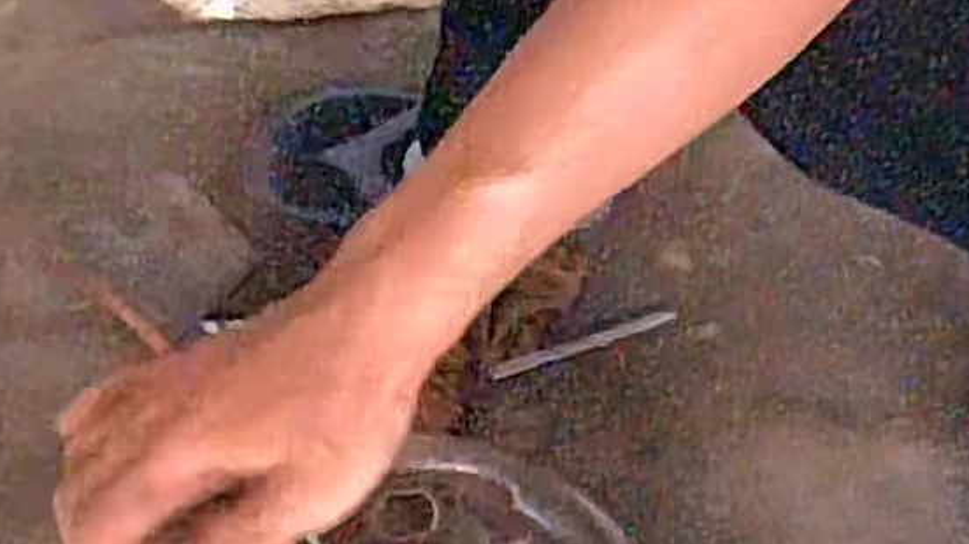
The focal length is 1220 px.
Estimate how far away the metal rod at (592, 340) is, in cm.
88.5
